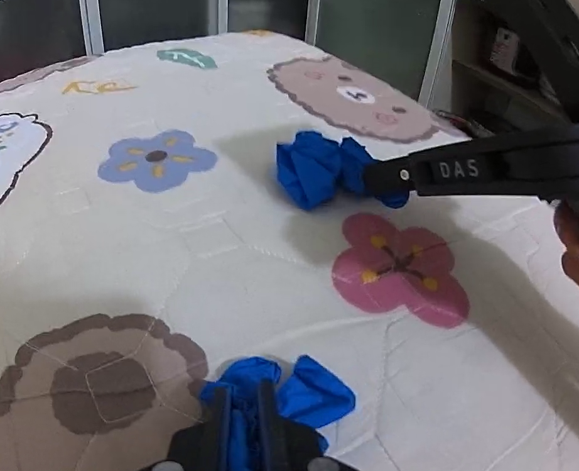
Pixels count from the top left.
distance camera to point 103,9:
967 mm
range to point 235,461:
88 mm
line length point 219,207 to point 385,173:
95 mm
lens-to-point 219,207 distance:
220 mm
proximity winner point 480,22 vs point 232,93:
Point 232,93
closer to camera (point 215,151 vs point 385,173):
Point 385,173
